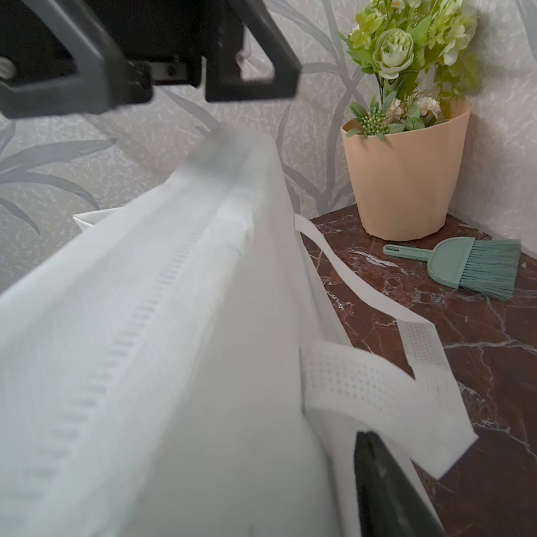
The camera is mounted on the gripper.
Prompt: How far off is the flower pot seen at (404, 177) from the fingertips in each gripper direction (inches)?
Response: 6.3 in to the right, 0.0 in up, 16.2 in forward

